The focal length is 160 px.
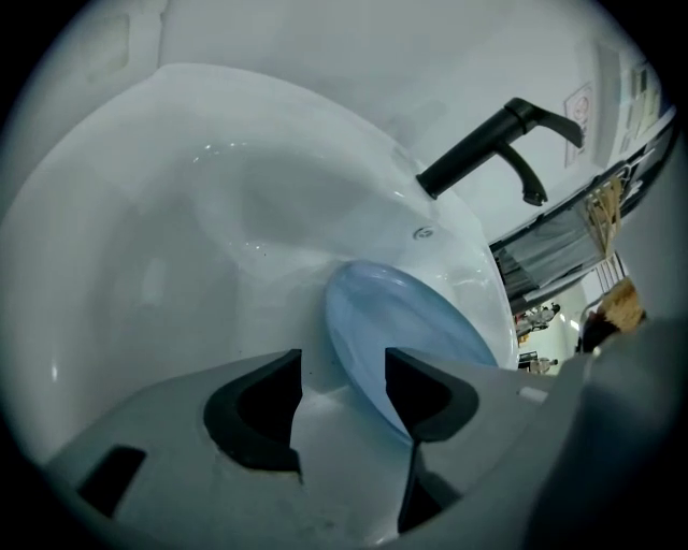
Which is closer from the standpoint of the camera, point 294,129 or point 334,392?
point 294,129

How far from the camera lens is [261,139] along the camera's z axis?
0.082 m

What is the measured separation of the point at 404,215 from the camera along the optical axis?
0.169 metres

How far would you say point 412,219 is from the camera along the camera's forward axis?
0.178m

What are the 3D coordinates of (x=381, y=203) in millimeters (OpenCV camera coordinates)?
(36, -66, 150)

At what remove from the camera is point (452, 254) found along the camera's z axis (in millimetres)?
271

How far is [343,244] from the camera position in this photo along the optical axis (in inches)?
7.28

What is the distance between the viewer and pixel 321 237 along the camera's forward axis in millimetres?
169

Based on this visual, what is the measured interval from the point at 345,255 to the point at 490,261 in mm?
392

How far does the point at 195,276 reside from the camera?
0.344ft

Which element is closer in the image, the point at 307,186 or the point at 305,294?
the point at 307,186

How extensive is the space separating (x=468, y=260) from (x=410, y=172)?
0.817ft

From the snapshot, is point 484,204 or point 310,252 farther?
point 484,204

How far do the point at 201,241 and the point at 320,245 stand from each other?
0.375 ft

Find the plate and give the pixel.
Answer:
(414,323)

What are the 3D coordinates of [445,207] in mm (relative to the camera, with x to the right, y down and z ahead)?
(161, -100, 223)

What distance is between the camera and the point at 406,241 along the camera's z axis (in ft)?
0.688

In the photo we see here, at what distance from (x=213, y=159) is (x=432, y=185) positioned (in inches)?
9.06
